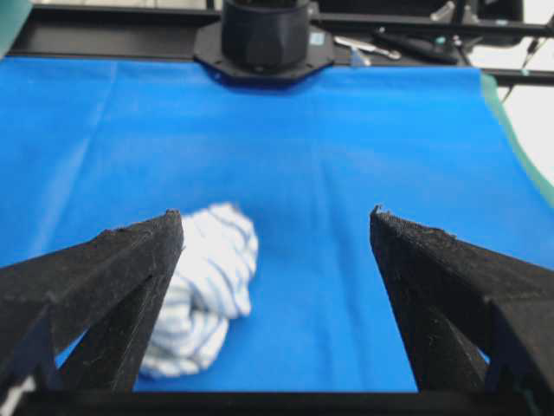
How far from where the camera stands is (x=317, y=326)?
18.44 inches

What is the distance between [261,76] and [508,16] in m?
1.227

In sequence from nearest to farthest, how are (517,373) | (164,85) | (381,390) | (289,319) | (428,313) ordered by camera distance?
(517,373) < (428,313) < (381,390) < (289,319) < (164,85)

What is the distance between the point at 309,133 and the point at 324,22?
1.114 ft

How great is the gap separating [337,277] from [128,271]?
1.328ft

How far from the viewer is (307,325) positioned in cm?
46.9

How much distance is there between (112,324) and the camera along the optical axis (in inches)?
5.28

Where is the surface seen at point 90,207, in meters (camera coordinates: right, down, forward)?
(-0.182, 0.004, 0.567)

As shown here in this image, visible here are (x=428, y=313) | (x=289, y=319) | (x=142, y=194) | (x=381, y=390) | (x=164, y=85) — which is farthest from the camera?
(x=164, y=85)

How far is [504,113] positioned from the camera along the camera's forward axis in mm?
743

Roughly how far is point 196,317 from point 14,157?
34.4 cm

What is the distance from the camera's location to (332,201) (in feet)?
1.941

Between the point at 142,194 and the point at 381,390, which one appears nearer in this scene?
the point at 381,390

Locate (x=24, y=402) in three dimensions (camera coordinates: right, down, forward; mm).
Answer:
(-37, 31, 85)

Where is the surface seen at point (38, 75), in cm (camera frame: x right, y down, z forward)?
(-32.2, -18.0, 77.3)

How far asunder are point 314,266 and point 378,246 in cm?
36.6

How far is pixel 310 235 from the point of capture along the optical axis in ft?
1.806

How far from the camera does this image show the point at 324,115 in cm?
72.3

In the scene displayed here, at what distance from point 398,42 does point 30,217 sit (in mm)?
644

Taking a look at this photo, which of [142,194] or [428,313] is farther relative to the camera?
[142,194]

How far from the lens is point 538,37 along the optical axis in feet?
3.192

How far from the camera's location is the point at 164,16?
93.7 cm

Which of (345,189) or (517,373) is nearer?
(517,373)
